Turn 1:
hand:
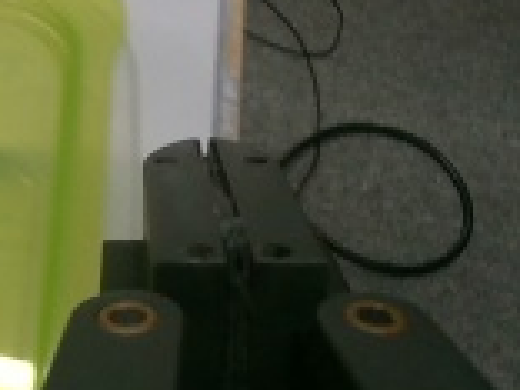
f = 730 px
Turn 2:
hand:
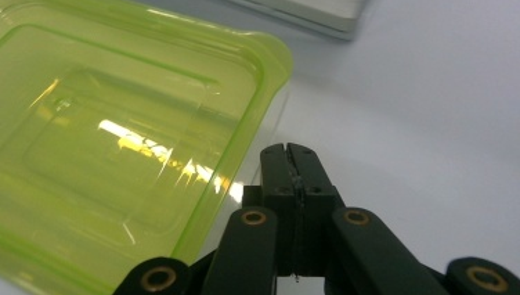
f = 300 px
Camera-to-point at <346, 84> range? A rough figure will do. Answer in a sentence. The range from the camera to the point at <346, 84> is 0.17 m.
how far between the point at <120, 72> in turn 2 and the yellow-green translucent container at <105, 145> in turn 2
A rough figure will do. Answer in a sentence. The distance separating the point at <120, 72> in turn 2 and the yellow-green translucent container at <105, 145> in turn 2 is roughly 0.05 m.
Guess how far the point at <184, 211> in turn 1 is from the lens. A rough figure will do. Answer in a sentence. From where the picture was taken, the point at <184, 211> in turn 1 is about 0.09 m away.
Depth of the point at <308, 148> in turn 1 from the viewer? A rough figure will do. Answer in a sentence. The camera's distance to the point at <308, 148> in turn 1 comes out to 0.81 m.
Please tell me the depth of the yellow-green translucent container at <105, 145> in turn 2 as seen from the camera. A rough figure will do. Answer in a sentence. The yellow-green translucent container at <105, 145> in turn 2 lies at roughly 0.16 m from the camera.
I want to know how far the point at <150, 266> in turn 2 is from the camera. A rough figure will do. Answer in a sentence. The estimated depth of the point at <150, 266> in turn 2 from the camera is 0.06 m.
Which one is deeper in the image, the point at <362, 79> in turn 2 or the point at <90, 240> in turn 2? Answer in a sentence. Between the point at <362, 79> in turn 2 and the point at <90, 240> in turn 2, the one that lies farther from the camera is the point at <362, 79> in turn 2.
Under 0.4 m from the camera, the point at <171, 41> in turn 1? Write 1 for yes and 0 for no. 1
